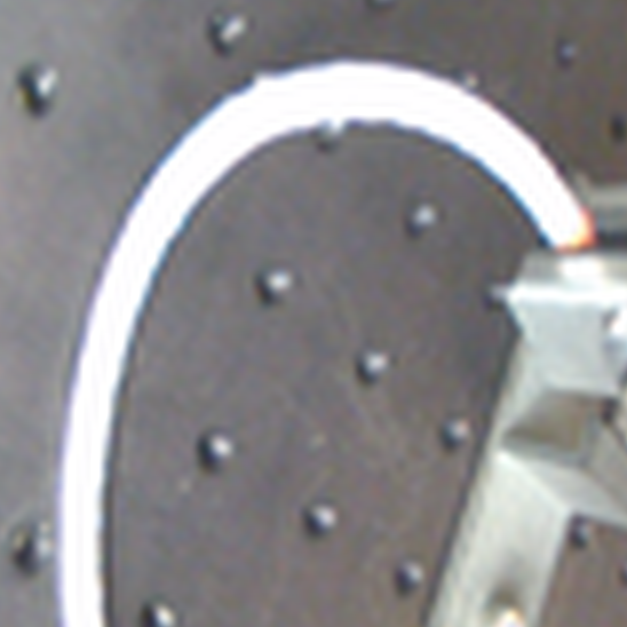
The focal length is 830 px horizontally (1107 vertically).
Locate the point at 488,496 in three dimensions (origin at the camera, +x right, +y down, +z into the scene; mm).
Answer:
(37, 29, 172)

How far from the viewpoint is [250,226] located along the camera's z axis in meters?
0.145

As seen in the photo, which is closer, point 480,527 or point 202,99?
point 202,99

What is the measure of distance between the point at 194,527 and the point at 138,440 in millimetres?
16

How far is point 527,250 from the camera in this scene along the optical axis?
0.596 feet

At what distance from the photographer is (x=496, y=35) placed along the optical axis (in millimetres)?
175

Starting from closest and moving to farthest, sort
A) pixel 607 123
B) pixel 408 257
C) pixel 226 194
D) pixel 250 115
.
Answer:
1. pixel 250 115
2. pixel 226 194
3. pixel 408 257
4. pixel 607 123

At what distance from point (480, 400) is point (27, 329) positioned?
0.095 metres

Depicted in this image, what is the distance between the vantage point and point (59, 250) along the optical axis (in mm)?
127

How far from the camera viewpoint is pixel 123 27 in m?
0.131

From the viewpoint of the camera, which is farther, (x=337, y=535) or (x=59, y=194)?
(x=337, y=535)

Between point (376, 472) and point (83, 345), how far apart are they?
6.1cm

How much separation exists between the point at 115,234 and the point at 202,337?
0.80 inches

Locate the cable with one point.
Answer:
(170,186)

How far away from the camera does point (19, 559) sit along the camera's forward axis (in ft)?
0.415

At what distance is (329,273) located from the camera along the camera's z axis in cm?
15.4

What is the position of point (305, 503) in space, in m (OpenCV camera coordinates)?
(-0.002, 0.026, 0.153)

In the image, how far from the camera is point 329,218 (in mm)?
154
